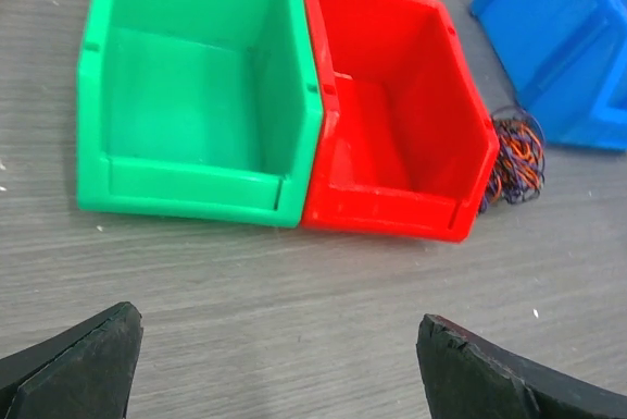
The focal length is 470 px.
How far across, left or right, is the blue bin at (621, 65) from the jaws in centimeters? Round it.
28 centimetres to the right
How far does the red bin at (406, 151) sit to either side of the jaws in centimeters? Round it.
10 centimetres to the right
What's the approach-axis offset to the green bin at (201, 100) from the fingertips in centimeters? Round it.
About 22 centimetres
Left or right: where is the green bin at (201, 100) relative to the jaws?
Left
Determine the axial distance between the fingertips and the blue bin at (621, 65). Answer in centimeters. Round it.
About 28 centimetres
